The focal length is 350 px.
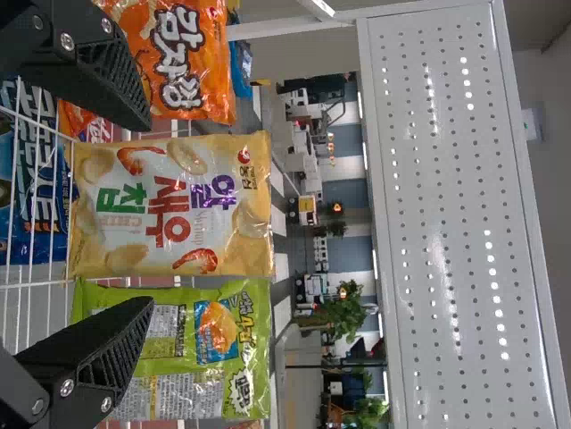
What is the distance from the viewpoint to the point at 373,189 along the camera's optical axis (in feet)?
1.446

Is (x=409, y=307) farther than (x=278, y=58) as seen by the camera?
No

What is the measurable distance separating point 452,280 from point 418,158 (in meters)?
0.154

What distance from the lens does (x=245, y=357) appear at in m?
0.411

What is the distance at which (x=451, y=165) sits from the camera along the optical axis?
0.437 m

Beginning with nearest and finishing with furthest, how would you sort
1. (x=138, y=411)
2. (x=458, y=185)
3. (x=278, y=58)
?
(x=138, y=411) → (x=458, y=185) → (x=278, y=58)

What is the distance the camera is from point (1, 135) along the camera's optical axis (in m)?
0.397

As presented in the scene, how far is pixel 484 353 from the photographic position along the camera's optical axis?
40.7 cm

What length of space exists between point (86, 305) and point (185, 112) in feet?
0.849

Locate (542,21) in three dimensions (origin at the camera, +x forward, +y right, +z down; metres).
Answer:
(2.062, 1.491, -1.133)

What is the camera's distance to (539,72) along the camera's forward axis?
2.410 m

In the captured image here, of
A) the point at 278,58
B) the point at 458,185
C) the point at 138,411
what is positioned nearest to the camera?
the point at 138,411

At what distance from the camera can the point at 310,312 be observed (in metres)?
7.004

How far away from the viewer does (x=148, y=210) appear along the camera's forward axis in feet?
1.280

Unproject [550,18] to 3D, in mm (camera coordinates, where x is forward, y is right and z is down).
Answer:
(2045, 1524, -1138)

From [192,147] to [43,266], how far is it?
232mm

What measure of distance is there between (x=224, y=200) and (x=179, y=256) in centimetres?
8.1

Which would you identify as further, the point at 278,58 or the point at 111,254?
the point at 278,58

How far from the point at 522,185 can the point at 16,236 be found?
23.69 inches

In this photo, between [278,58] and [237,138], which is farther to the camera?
[278,58]

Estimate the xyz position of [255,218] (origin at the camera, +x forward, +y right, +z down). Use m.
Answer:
(0.430, -0.041, 0.007)

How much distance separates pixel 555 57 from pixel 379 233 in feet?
8.724

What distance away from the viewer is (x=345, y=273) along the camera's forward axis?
804.1 cm
